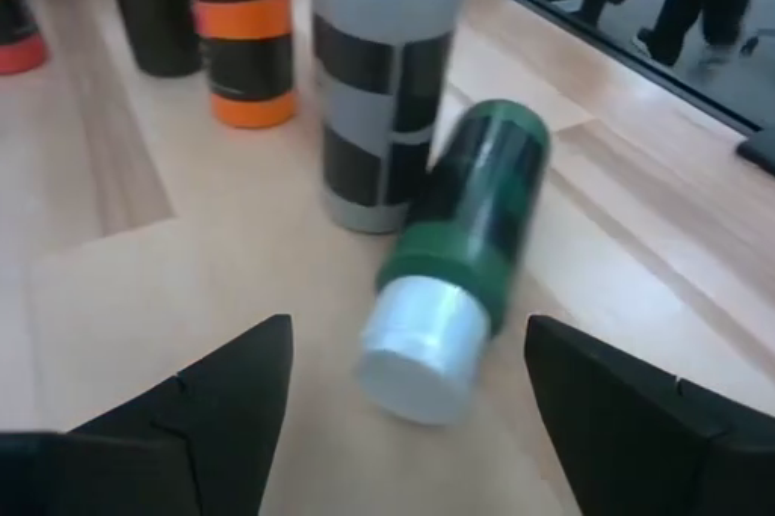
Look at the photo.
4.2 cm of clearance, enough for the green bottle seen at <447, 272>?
yes
